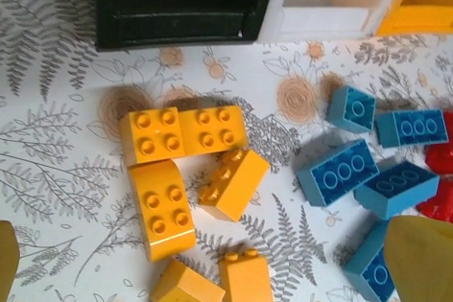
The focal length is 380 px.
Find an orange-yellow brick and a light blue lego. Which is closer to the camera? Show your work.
Orange-yellow brick: at (167, 226), depth ≈ 24.0 cm
Light blue lego: at (406, 184), depth ≈ 30.8 cm
Comparison: 24.0 < 30.8
Answer: orange-yellow brick
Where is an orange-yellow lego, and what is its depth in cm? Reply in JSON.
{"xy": [235, 181], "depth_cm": 25.1}
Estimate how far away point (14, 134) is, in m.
0.239
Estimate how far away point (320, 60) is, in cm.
34.2
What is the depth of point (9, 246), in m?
0.091
